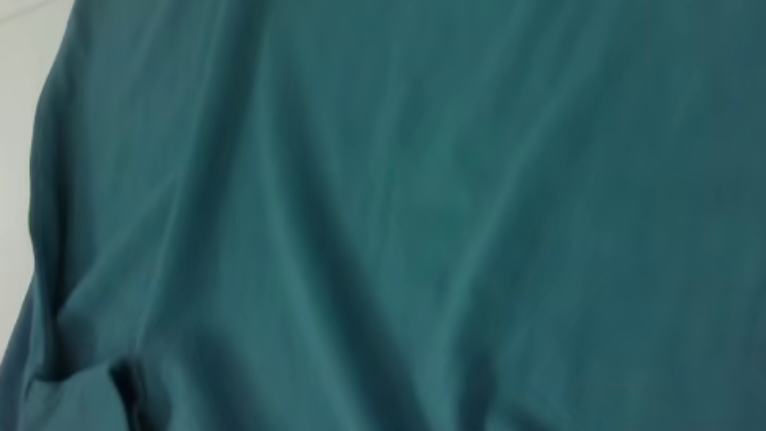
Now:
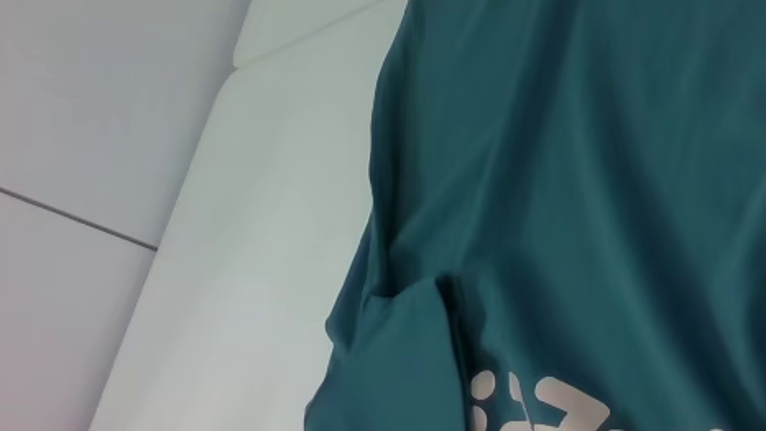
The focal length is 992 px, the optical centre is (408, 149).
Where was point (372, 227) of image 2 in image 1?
[34, 292]
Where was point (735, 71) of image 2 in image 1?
[433, 122]
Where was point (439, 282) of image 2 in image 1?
[114, 369]
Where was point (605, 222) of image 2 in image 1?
[302, 295]
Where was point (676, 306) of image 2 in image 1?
[382, 397]
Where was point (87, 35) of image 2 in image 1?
out of view
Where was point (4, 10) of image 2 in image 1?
out of view
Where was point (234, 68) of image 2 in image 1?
out of view
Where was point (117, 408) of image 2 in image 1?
out of view
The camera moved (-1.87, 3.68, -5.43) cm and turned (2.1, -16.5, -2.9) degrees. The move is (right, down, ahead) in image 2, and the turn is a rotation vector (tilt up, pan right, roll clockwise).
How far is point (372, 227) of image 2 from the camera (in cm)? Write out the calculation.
Same point in image 1: (34, 292)
Lens distortion: small
With the camera's turn undone = (34, 292) rotated by (-2.1, 16.5, 2.9) degrees = (328, 308)
Shift in y = 308 − 227 = 81 px
Pixels from centre = 308 − 149 = 159 px
Depth = (focal length × move down − pixels from centre × move ahead) / shift = (992 × 3.68 − 159 × (-5.43)) / 81 = (3650.56 − (-863.37)) / 81 = 4513.93 / 81 = 55.7 cm
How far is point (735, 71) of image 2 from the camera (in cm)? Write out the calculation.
Same point in image 1: (433, 122)
Lens distortion: small
With the camera's turn undone = (433, 122) rotated by (-2.1, 16.5, 2.9) degrees = (730, 167)
Shift in y = 167 − 71 = 96 px
Pixels from centre = 167 − 149 = 18 px
Depth = (focal length × move down − pixels from centre × move ahead) / shift = (992 × 3.68 − 18 × (-5.43)) / 96 = (3650.56 − (-97.74)) / 96 = 3748.3 / 96 = 39.0 cm
